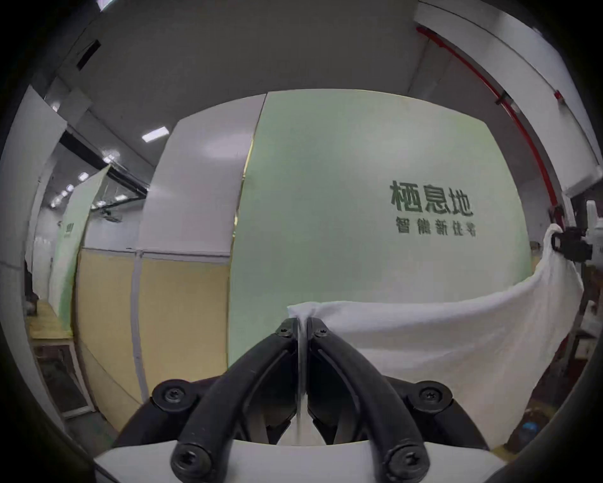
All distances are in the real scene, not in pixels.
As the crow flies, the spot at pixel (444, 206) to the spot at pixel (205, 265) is 28.0 inches.
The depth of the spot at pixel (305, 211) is 17.6 inches.
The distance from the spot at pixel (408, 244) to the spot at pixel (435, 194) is 8.1 inches.
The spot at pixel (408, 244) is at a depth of 16.5 inches.
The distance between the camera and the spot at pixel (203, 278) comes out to 16.4 inches.
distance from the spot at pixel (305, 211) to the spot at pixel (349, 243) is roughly 5.3 inches
